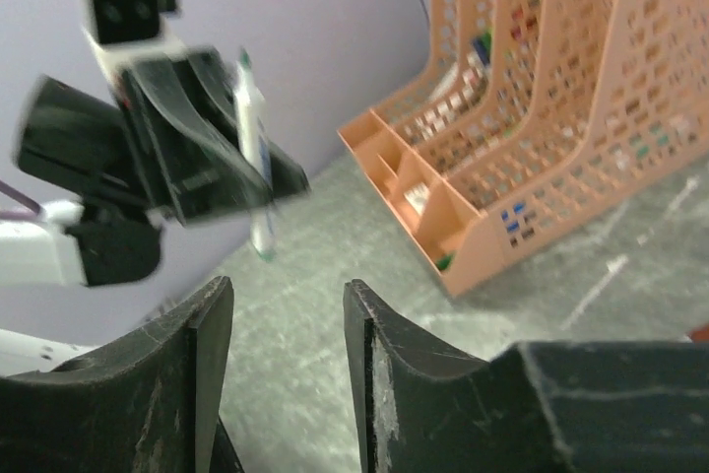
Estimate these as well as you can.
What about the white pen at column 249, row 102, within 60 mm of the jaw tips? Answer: nope
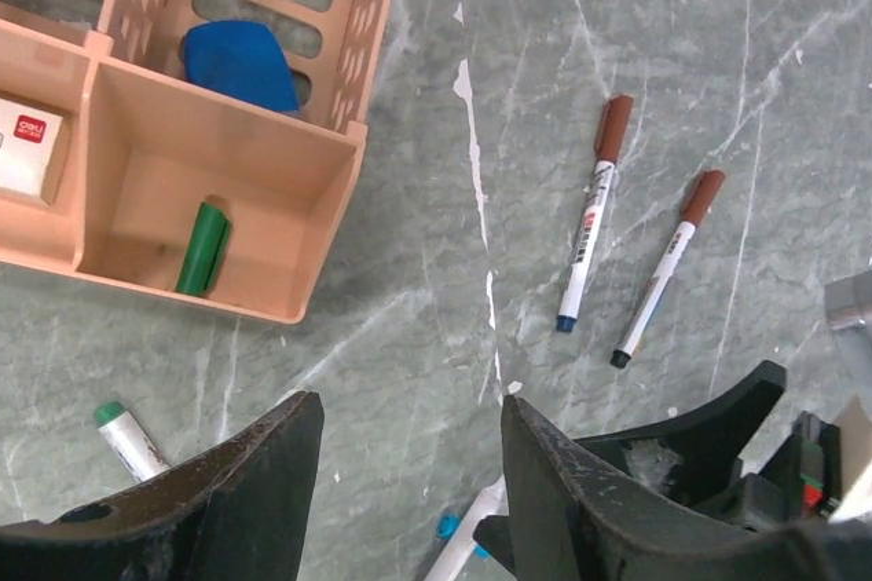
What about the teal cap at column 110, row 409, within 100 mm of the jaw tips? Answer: nope
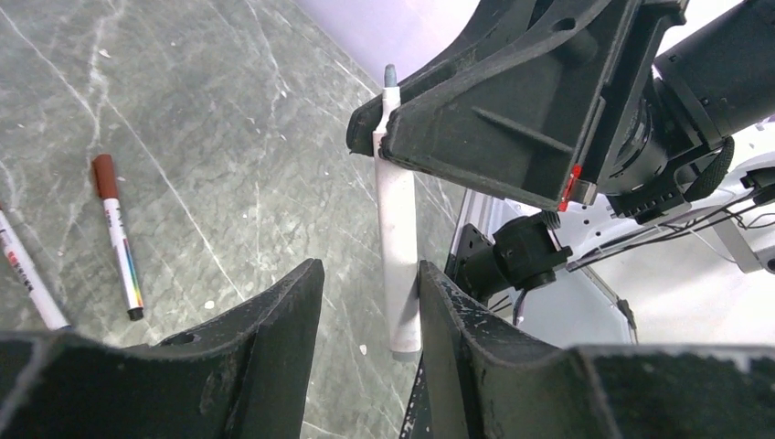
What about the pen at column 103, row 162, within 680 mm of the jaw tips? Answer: yep
